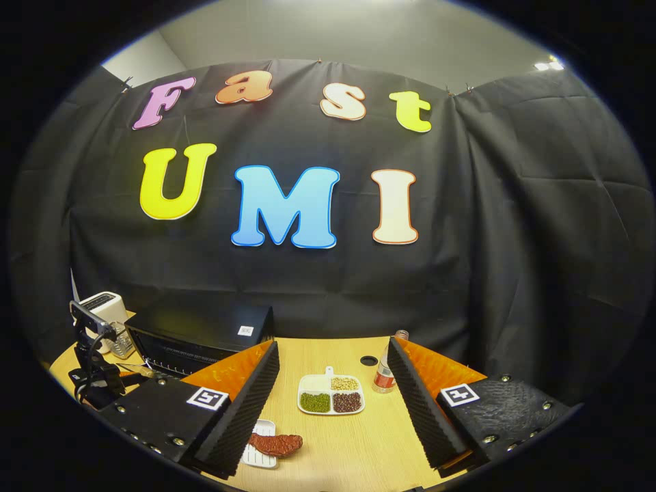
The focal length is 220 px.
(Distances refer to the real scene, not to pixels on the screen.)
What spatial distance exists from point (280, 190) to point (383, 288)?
1.604 feet

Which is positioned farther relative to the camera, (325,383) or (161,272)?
(161,272)

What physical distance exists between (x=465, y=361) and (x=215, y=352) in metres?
0.885

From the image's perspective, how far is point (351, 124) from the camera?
2.204ft

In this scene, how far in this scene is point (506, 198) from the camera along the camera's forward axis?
0.568 m

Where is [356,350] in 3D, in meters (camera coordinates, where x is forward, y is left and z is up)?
(0.588, -0.086, -0.359)

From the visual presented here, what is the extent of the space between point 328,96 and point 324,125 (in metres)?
0.170

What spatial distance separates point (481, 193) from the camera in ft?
2.156

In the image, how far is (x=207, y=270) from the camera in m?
0.635

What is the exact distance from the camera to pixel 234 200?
63.5 centimetres

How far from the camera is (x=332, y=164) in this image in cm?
67.3

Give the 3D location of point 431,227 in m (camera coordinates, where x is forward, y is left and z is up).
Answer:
(0.710, -0.366, 0.074)

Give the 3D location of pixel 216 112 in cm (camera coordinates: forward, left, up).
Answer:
(57.5, 40.6, 55.4)

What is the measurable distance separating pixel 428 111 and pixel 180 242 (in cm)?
114.8

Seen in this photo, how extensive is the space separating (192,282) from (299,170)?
55.3 cm

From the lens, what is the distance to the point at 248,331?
0.391m

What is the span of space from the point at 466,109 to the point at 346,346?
4.056 feet

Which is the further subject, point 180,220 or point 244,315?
point 180,220

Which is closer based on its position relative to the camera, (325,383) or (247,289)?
(325,383)

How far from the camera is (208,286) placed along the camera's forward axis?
25.11 inches

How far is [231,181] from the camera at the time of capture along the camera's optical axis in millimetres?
628
